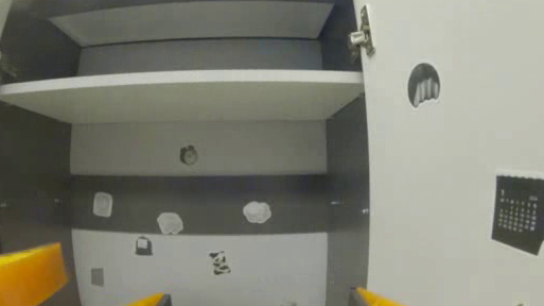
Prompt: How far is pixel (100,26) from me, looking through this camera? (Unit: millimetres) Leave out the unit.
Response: 549

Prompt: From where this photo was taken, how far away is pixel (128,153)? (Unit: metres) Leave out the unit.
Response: 0.638

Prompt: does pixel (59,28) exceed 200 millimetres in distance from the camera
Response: yep

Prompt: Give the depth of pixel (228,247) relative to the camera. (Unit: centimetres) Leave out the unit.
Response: 67.1

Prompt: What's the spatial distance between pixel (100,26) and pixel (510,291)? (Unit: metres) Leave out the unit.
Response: 0.720

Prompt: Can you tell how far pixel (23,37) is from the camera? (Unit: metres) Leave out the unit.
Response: 0.421

